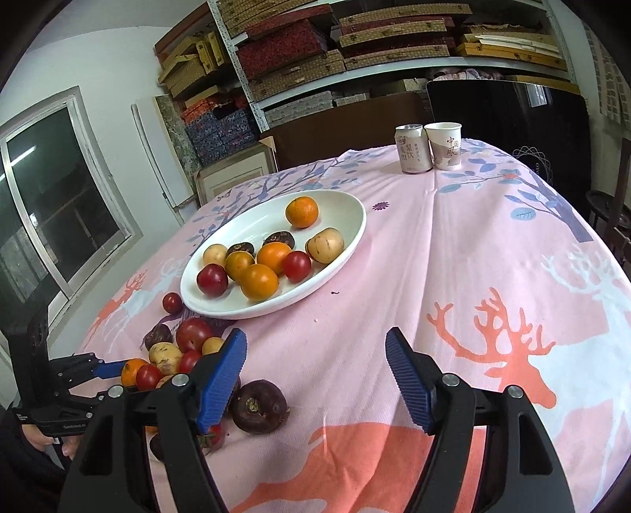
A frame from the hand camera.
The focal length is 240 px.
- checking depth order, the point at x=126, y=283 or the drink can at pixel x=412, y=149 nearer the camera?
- the drink can at pixel x=412, y=149
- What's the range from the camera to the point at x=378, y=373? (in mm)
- around 153 millimetres
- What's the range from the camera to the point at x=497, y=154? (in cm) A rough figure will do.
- around 36 centimetres
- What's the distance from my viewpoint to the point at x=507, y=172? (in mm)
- around 285 millimetres
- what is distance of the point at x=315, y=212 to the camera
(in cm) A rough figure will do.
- around 33 centimetres
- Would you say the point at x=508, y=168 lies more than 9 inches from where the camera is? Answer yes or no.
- yes
